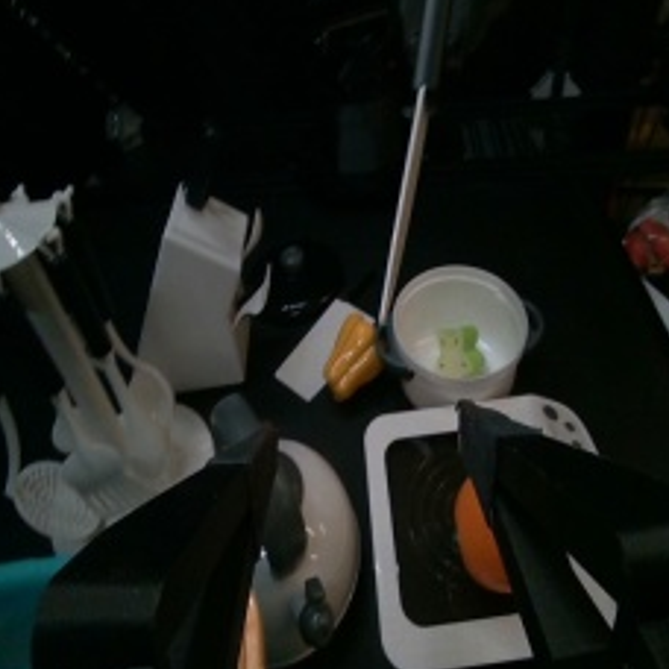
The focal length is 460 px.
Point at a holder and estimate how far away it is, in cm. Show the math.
Position in the image: (200, 280)
Edge pixels: (151, 282), (259, 308)
Size in the image = √((259 - 151)² + (308 - 282)²) = 111 px
True size ≈ 10.1 cm
Distance from the camera = focal length · true size / size in the image = 460 · 10.1 / 111 = 41.9 cm
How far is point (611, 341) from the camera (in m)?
0.497
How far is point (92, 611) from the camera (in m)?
0.069
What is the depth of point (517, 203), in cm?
66.7
